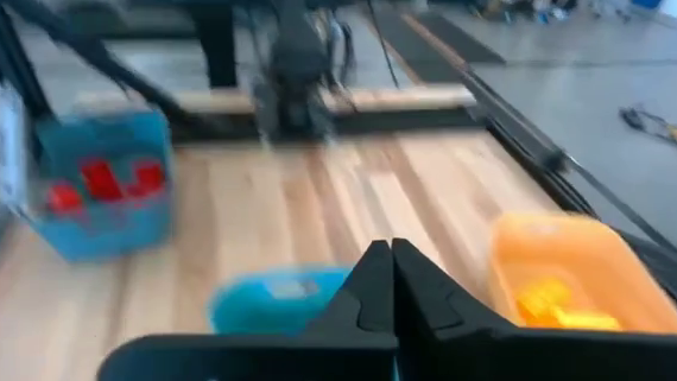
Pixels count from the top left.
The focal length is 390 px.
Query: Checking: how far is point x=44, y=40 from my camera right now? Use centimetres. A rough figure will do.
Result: 47
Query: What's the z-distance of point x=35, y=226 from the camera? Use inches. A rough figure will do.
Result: 15
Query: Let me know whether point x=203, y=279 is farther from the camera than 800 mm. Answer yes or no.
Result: no
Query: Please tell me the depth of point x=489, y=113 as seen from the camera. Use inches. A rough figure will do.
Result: 30
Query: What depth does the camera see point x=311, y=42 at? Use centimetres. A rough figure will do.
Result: 56
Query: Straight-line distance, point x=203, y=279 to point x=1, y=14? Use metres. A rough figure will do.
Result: 0.38
